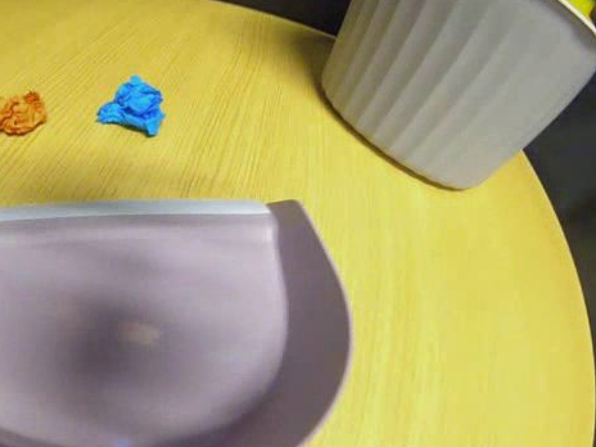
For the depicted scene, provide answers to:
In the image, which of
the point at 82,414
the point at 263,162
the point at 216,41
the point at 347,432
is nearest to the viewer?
the point at 82,414

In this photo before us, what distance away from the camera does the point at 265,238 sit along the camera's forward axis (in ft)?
0.632

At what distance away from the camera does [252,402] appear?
15.0 cm

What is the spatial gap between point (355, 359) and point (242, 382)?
0.273 feet

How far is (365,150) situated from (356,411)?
0.781 ft

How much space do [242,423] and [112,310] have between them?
0.246ft

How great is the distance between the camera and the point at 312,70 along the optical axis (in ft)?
1.413

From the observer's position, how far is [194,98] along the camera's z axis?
30.9cm

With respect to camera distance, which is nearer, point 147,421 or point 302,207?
point 147,421

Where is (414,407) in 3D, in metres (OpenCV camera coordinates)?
(0.078, 0.111, 0.214)

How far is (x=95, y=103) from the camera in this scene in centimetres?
26.5

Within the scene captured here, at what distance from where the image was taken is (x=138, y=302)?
0.510ft

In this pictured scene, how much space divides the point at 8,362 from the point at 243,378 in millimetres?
97

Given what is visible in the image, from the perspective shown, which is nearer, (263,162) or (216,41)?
(263,162)

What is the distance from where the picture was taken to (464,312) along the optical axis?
11.15 inches

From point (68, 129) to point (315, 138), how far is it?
187 millimetres

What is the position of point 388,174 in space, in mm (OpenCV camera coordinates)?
(80, -49, 346)

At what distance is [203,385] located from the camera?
14.8 cm

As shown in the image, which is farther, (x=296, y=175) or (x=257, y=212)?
(x=296, y=175)

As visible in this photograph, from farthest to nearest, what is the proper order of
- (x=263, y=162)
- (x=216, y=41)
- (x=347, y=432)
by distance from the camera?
(x=216, y=41)
(x=263, y=162)
(x=347, y=432)

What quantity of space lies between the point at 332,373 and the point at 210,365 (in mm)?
50

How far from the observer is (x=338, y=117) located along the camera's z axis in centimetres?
37.5

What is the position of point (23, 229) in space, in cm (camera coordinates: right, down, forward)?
(-11.2, -0.1, 14.3)
